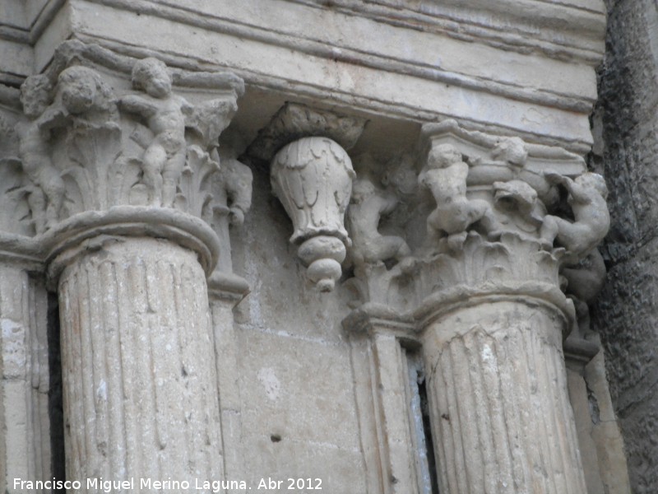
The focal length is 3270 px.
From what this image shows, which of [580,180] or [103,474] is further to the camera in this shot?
[580,180]

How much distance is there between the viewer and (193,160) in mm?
10140

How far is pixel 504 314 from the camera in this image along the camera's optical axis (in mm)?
10709

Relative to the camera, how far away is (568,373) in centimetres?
1144

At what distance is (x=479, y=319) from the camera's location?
1070 centimetres

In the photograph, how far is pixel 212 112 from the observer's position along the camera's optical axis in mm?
10227

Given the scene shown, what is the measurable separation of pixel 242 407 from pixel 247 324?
41 cm

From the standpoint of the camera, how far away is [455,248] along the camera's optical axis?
10823mm

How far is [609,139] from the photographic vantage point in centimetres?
1197

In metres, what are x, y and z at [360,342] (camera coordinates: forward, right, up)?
(10.95, 0.11, -0.32)

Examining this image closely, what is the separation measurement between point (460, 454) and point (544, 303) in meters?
0.71

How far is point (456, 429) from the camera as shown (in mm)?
10468

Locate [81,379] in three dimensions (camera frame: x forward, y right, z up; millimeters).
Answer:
(9297, -703, -378)

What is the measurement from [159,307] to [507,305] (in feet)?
5.45

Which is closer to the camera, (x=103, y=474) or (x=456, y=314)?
(x=103, y=474)

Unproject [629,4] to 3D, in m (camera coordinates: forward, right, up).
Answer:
(12.06, 1.11, 0.89)

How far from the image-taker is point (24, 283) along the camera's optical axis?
9.76m

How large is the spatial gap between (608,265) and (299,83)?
1622 mm

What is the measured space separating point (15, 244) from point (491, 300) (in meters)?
1.78

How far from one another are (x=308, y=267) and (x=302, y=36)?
767 millimetres
